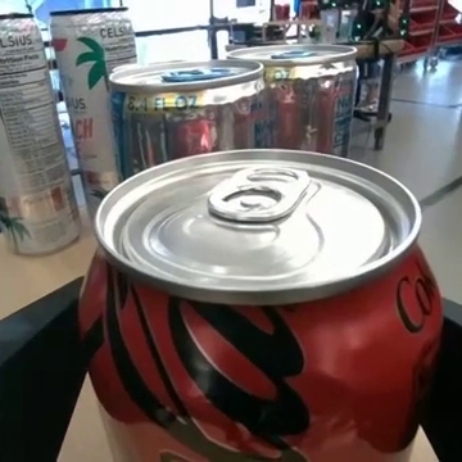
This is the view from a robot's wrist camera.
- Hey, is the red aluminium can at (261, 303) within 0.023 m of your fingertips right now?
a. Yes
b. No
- b
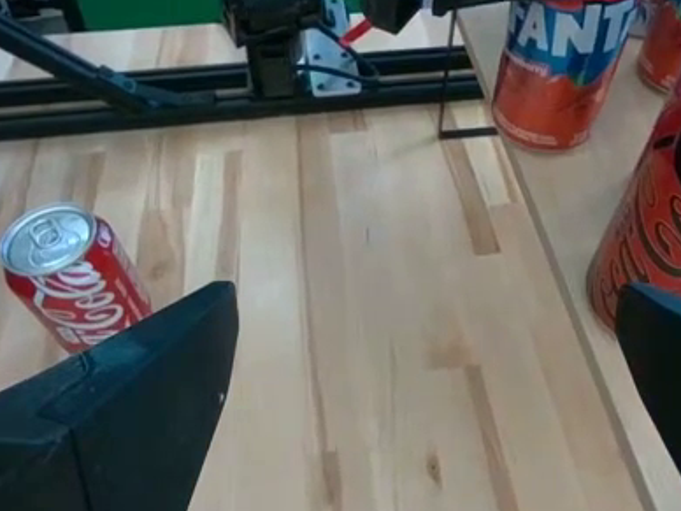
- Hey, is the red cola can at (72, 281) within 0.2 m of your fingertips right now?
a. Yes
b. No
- b
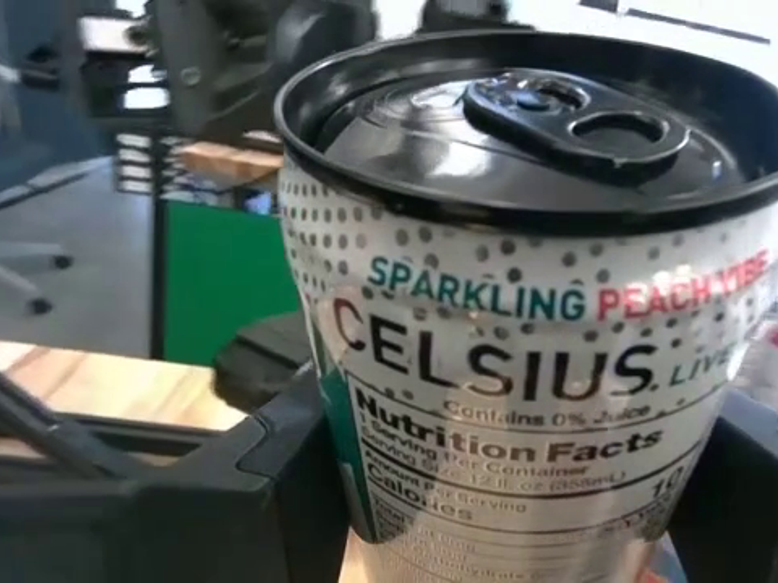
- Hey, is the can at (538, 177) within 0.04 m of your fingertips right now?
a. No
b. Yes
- a
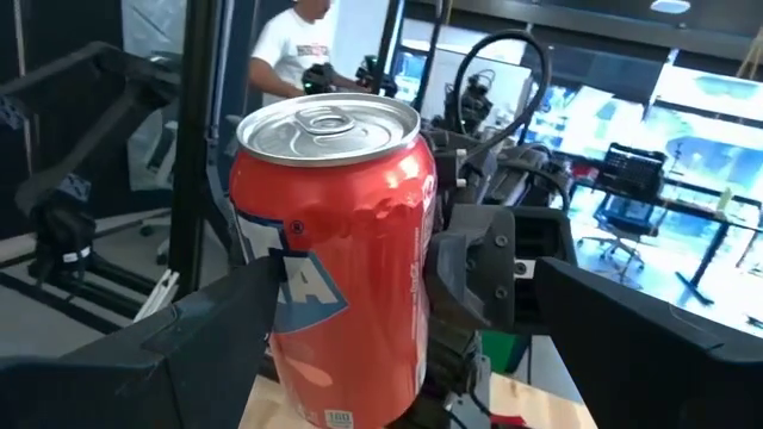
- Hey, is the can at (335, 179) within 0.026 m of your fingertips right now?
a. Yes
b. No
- b
